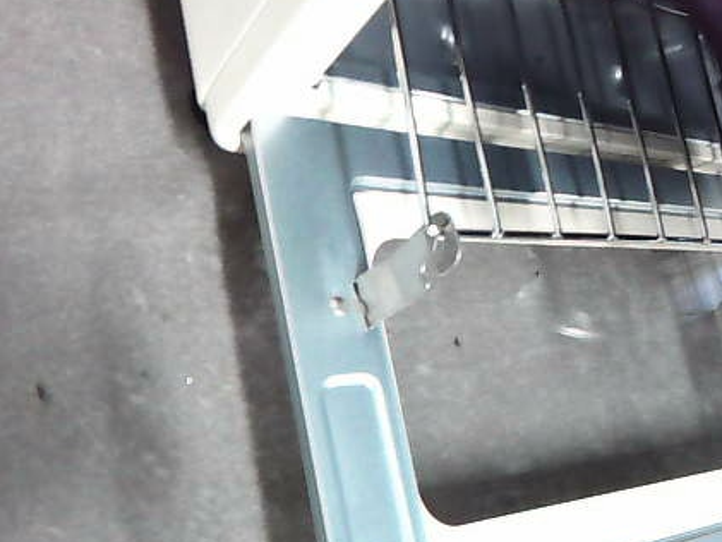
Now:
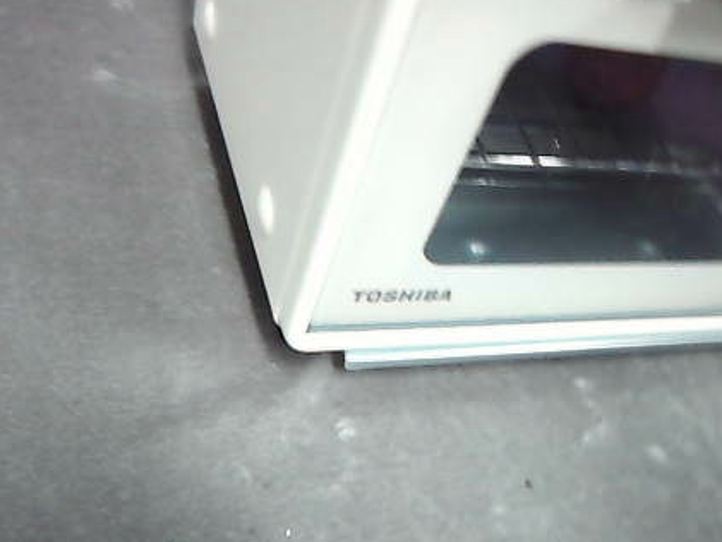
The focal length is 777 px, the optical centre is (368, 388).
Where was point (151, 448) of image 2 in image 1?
[16, 250]
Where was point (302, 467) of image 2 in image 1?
[210, 298]
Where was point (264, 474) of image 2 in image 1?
[164, 302]
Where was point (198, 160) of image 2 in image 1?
out of view
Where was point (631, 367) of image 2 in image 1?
hidden
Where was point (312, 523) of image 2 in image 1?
[218, 371]
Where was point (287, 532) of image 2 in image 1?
[187, 379]
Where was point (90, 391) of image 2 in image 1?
out of view
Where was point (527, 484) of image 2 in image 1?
[454, 344]
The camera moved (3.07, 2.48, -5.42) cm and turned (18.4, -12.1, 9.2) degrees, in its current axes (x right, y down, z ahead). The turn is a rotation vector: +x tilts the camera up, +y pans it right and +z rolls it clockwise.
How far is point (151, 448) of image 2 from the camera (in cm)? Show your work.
In image 1: (16, 250)
Lens distortion: small
With the camera's turn undone = (16, 250) rotated by (-18.4, 12.1, -9.2) degrees = (202, 544)
Parallax in y = 544 - 448 = 96 px
Pixels from centre = 544 - 388 = 156 px
Depth = (focal length * move down - pixels from centre * move ahead) / parallax = (777 * 2.48 - 156 * (-5.42)) / 96 = (1926.96 - (-845.52)) / 96 = 2772.48 / 96 = 28.9 cm
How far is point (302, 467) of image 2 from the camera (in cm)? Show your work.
In image 1: (210, 298)
Lens distortion: small
With the camera's turn undone = (210, 298) rotated by (-18.4, 12.1, -9.2) degrees = (384, 563)
Parallax in y = 563 - 467 = 96 px
Pixels from centre = 563 - 388 = 175 px
Depth = (focal length * move down - pixels from centre * move ahead) / parallax = (777 * 2.48 - 175 * (-5.42)) / 96 = (1926.96 - (-948.5)) / 96 = 2875.46 / 96 = 30.0 cm
